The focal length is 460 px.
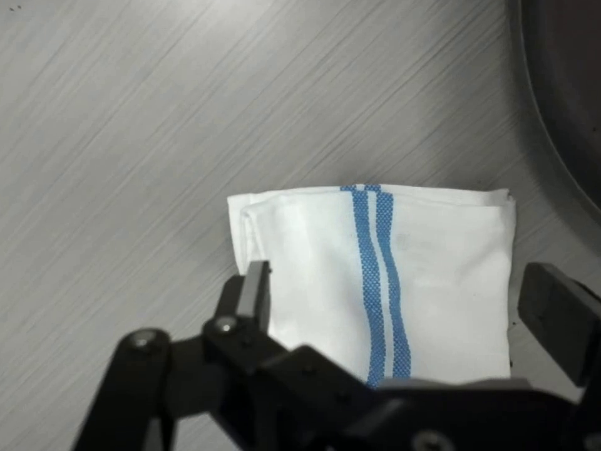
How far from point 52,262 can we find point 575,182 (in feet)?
1.027

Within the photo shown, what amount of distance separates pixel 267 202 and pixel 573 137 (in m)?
0.166

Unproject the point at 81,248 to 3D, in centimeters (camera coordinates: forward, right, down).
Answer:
(30.7, -14.5, 1.6)

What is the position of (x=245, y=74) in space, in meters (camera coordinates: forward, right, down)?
(0.264, -0.032, -0.087)

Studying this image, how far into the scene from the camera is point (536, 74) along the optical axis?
0.726ft

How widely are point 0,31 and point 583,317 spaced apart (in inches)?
12.63

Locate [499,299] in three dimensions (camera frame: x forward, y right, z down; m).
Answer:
(0.271, 0.118, 0.044)

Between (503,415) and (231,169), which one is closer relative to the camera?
(503,415)

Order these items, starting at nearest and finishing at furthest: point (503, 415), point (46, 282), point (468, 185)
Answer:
point (503, 415) < point (468, 185) < point (46, 282)

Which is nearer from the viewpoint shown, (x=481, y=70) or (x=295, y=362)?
(x=295, y=362)

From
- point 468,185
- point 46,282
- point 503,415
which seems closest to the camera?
point 503,415

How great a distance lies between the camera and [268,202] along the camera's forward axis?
260 mm

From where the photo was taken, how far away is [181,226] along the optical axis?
29.6 cm

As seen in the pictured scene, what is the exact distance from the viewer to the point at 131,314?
32.0 centimetres

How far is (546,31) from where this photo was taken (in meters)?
0.231

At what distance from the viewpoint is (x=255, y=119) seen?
271 millimetres

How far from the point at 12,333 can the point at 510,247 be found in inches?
13.44

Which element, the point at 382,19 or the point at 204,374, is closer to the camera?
the point at 204,374

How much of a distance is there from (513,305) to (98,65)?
293 millimetres

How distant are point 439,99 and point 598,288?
15.5 cm

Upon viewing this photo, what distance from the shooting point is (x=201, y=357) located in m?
0.110

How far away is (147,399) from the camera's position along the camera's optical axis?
0.088 m

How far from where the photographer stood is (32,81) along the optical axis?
27.5cm
